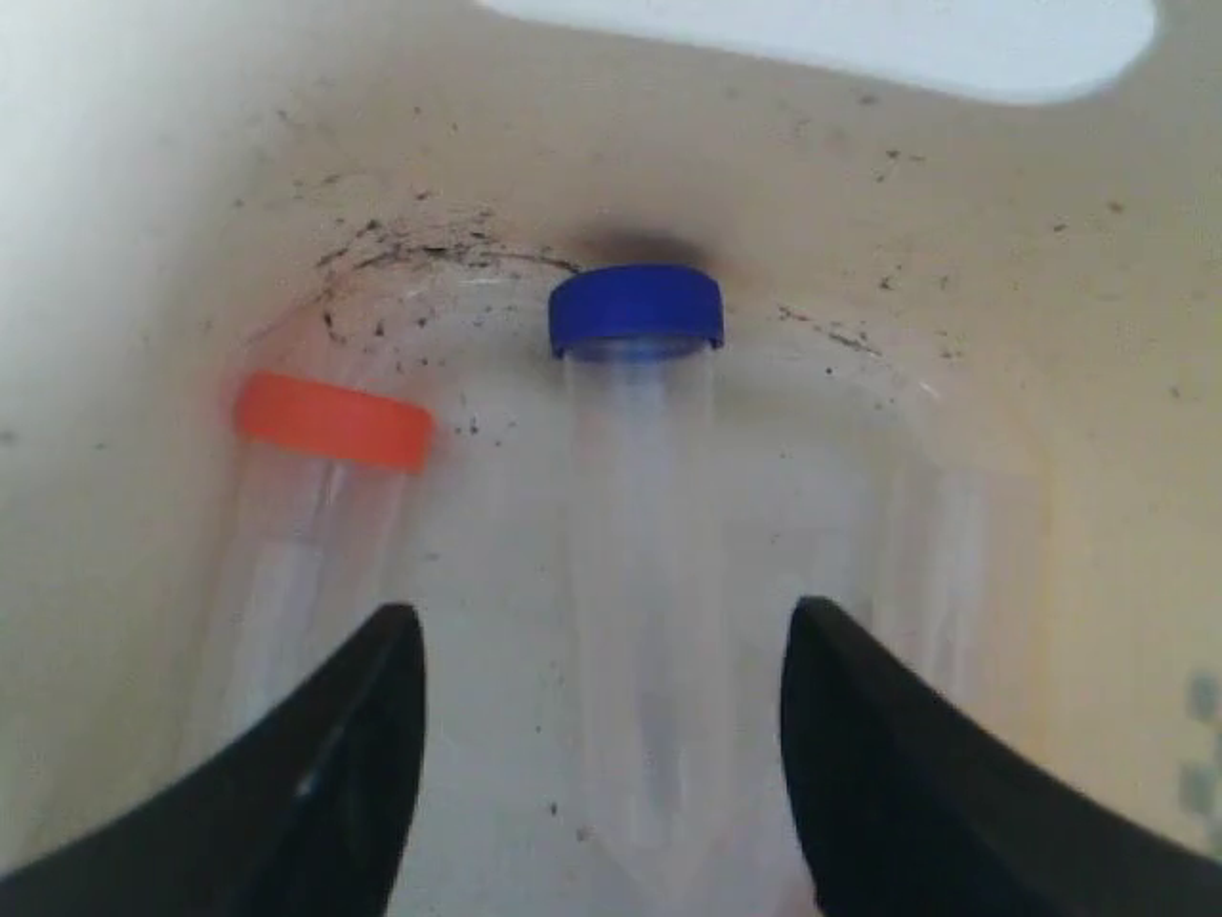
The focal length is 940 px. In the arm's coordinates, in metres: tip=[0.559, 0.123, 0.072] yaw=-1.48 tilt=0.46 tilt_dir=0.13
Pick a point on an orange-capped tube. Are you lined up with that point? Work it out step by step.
Orange-capped tube: at (316, 497)
Going straight down, the gripper lands at: (605, 613)
Offset right in the picture ≈ -0.057 m
Offset up in the picture ≈ 0.021 m
Picture right, in the arm's axes = (cos(yaw), sin(yaw)) = (cos(-1.48), sin(-1.48)) = (0.091, -0.996)
Picture up, in the arm's axes = (-sin(yaw), cos(yaw)) = (0.996, 0.091)
Move = offset right × picture right + offset up × picture up = -0.057 × (0.091, -0.996) + 0.021 × (0.996, 0.091) = (0.016, 0.059) m
New position = tip + move = (0.559, 0.123) + (0.016, 0.059) = (0.575, 0.182) m
Length of the move = √(0.016² + 0.059²) = 0.061 m
Lined up (within 0.02 m)? 0.061 ≥ 0.02, so no
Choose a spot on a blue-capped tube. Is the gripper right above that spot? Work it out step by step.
Blue-capped tube: at (640, 497)
Going straight down, the gripper lands at: (605, 613)
Offset right in the picture ≈ 0.007 m
Offset up in the picture ≈ 0.022 m
Picture right, in the arm's axes = (cos(yaw), sin(yaw)) = (cos(-1.48), sin(-1.48)) = (0.091, -0.996)
Picture up, in the arm's axes = (-sin(yaw), cos(yaw)) = (0.996, 0.091)
Move = offset right × picture right + offset up × picture up = 0.007 × (0.091, -0.996) + 0.022 × (0.996, 0.091) = (0.023, -0.005) m
New position = tip + move = (0.559, 0.123) + (0.023, -0.005) = (0.582, 0.118) m
Length of the move = √(0.023² + (-0.005)²) = 0.024 m
Lined up (within 0.02 m)? 0.024 ≥ 0.02, so no
